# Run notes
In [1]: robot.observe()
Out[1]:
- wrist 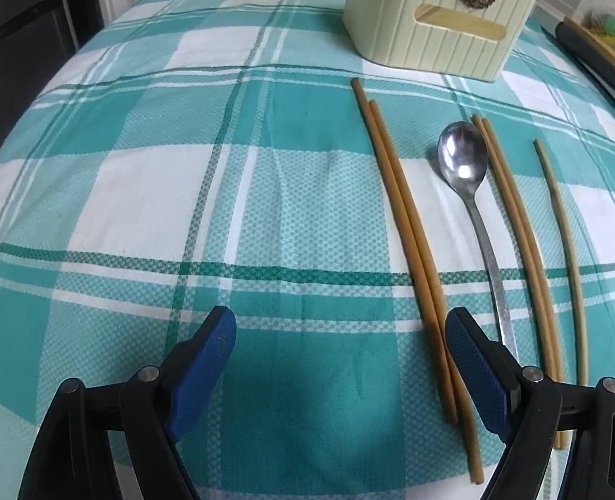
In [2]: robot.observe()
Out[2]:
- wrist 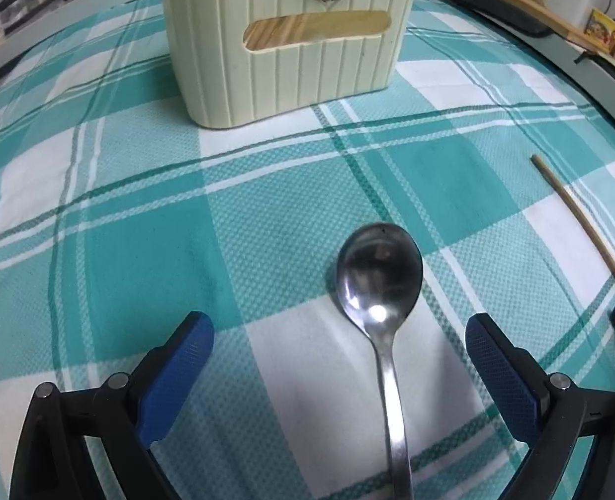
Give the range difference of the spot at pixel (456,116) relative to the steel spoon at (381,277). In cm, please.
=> 8.1 cm
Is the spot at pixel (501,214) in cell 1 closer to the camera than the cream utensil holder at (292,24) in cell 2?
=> nope
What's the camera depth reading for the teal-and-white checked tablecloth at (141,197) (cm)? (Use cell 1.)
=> 15.0 cm
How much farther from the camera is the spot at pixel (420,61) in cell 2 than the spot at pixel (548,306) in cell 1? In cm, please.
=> 11.3 cm
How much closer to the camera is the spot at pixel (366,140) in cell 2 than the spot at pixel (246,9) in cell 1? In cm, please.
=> 10.6 cm
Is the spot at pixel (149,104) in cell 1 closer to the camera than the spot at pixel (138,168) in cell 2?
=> nope
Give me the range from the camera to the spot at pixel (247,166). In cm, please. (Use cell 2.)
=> 15.7 cm
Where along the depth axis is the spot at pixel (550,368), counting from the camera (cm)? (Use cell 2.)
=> 10.6 cm
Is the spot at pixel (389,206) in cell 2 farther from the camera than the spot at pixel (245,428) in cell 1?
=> yep
